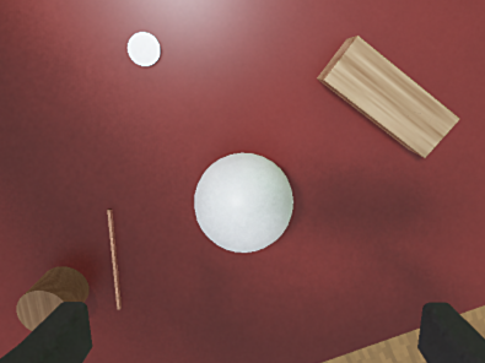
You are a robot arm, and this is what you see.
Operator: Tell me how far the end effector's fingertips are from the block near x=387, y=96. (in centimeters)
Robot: 14.0cm
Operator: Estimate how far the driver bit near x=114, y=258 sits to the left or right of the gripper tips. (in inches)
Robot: left: 3.8in
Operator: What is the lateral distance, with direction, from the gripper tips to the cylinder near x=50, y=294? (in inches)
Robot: left: 5.1in
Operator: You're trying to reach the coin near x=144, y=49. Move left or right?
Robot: left
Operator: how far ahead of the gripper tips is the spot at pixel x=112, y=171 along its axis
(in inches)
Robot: 4.9in
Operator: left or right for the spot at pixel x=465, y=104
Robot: right
